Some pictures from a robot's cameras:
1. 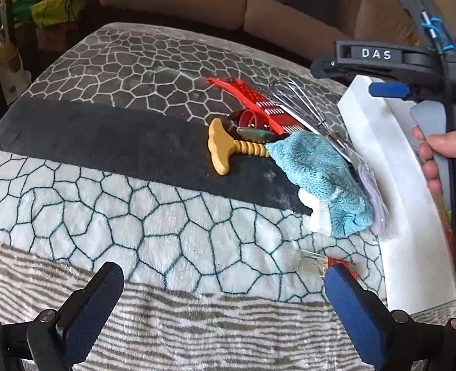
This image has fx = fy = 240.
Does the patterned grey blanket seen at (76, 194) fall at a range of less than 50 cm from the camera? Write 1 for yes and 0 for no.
1
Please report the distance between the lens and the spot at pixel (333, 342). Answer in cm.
17.9 cm
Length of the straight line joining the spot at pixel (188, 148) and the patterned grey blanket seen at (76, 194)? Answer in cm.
12.3 cm
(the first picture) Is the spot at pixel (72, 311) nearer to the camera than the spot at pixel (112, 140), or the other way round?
The spot at pixel (72, 311)
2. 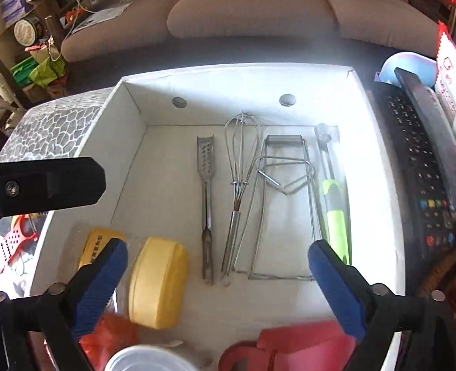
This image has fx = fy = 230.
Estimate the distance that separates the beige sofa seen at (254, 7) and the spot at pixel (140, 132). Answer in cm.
66.5 cm
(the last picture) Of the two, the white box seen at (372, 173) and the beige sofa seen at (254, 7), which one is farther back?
The beige sofa
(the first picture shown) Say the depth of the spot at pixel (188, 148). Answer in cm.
25.1 cm
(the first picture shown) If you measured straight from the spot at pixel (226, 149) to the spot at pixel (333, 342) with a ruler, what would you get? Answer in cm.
22.5 cm
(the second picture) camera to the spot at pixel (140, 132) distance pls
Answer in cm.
34.1 cm
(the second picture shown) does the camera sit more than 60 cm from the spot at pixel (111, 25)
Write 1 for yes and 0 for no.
1
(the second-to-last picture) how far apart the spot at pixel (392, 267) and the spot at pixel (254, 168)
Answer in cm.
21.1 cm
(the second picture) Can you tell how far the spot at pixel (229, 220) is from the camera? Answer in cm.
26.7 cm
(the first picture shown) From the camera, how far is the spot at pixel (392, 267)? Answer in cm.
23.1 cm
